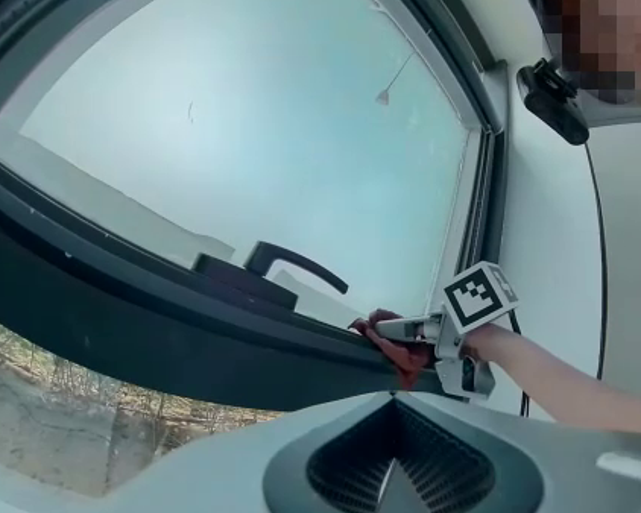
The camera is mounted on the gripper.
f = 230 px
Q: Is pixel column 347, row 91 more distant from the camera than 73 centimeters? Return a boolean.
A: false
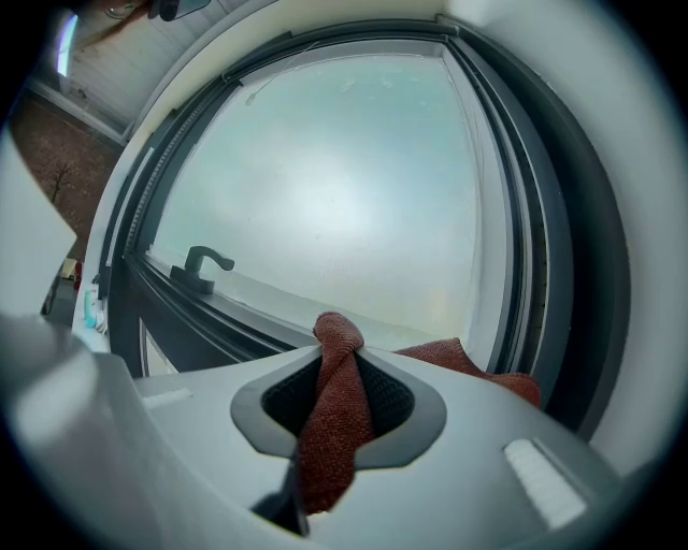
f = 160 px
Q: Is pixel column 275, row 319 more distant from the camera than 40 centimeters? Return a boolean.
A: false
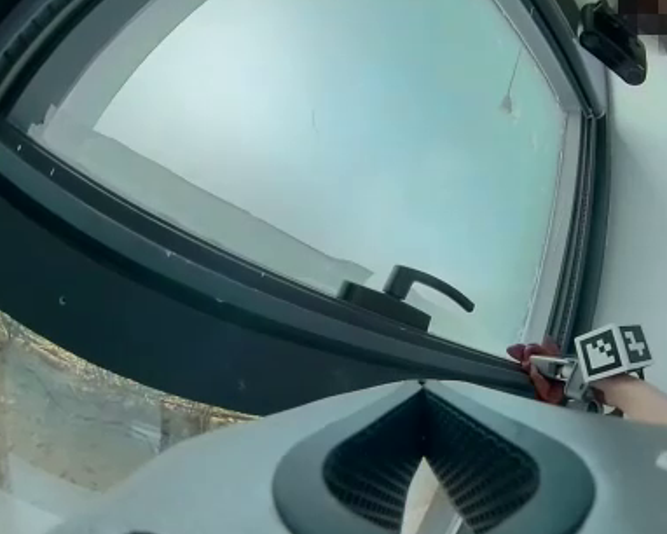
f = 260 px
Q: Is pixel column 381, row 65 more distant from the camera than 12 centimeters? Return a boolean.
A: true
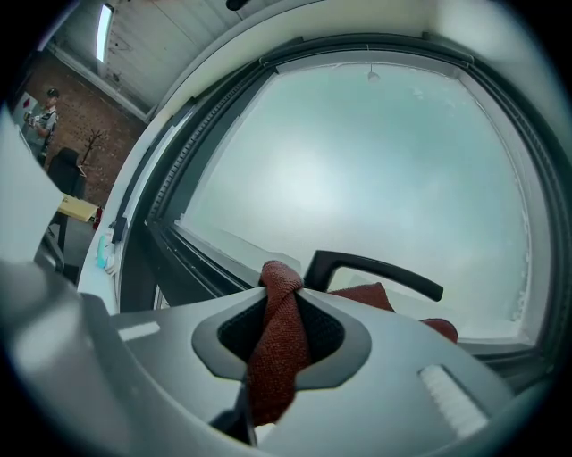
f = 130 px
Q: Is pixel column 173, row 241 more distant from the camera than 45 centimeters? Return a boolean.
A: false
